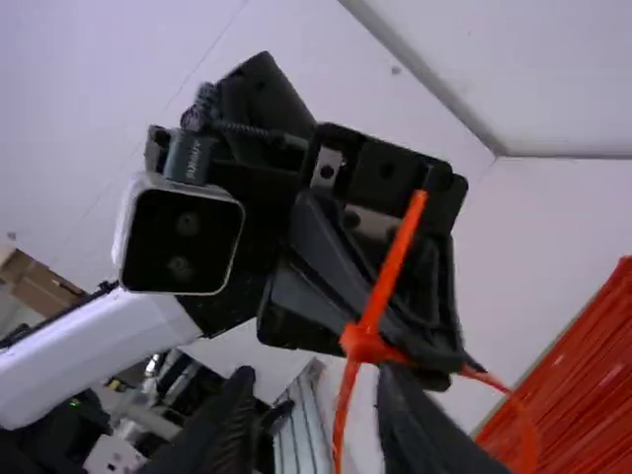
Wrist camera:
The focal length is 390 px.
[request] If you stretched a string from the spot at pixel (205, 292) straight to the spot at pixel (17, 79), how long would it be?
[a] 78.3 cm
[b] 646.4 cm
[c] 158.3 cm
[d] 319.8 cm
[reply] [a] 78.3 cm
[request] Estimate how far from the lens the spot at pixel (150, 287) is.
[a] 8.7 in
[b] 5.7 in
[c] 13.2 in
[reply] [b] 5.7 in
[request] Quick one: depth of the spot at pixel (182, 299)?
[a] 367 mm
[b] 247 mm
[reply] [b] 247 mm
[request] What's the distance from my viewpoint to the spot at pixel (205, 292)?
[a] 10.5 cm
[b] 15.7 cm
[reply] [b] 15.7 cm
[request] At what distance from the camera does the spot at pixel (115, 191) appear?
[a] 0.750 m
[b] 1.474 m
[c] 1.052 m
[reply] [a] 0.750 m
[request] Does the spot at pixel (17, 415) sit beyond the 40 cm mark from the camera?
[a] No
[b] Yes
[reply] [a] No
